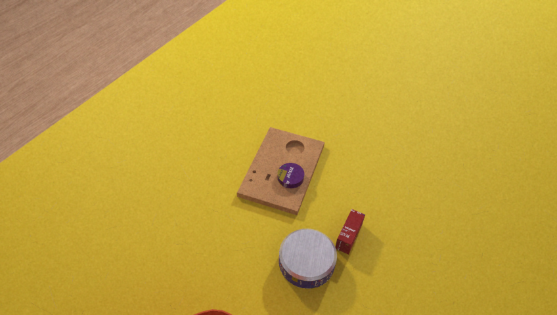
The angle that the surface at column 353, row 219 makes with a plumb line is 90°.
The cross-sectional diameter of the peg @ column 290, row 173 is 0.046 m.
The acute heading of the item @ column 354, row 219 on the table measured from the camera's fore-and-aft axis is 26°.
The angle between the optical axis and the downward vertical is 39°.
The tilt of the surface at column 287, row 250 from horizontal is 0°.
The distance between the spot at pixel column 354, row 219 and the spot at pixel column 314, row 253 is 0.089 m.
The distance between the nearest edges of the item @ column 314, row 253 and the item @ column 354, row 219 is 0.009 m.
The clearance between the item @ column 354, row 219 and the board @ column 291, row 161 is 0.078 m.
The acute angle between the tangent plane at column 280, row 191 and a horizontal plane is 0°.
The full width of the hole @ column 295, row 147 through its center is 0.034 m.
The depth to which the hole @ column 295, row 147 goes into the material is 0.008 m.
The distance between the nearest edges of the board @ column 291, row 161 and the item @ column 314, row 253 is 0.043 m.
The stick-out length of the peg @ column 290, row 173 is 0.012 m.
